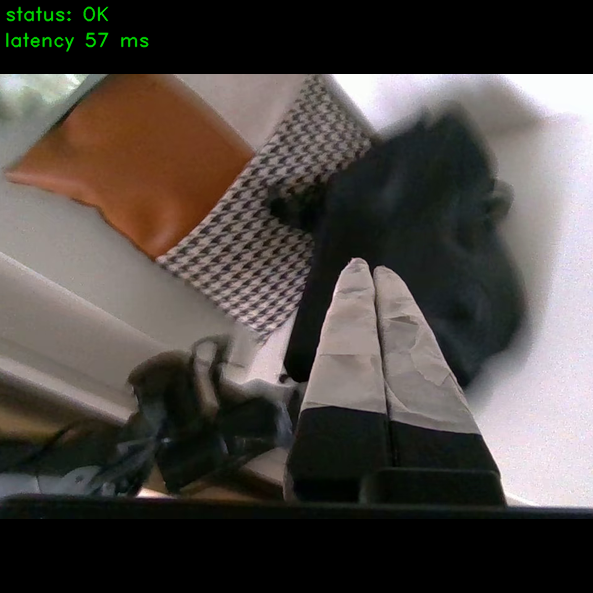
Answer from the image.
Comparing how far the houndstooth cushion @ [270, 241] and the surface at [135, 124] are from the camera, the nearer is the surface at [135, 124].
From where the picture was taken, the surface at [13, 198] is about 52 centimeters away.
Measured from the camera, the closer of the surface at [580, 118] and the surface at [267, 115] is the surface at [580, 118].
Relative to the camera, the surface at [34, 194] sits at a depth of 53 centimeters.
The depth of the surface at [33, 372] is 57 centimeters.
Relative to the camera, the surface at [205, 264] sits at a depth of 59 centimeters.
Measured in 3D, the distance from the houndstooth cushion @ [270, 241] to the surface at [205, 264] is 10 centimeters.
